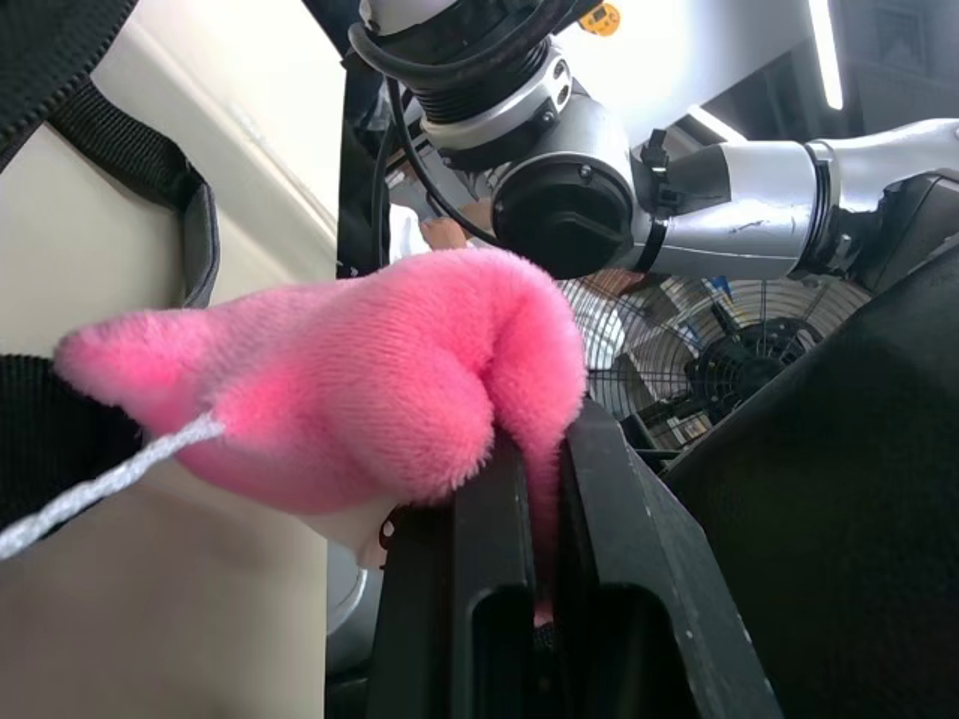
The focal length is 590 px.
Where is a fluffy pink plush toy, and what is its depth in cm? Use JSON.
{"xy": [357, 393], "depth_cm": 6.5}
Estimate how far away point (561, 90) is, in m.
0.24
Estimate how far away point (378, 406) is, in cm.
6.4
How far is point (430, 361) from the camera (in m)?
0.07
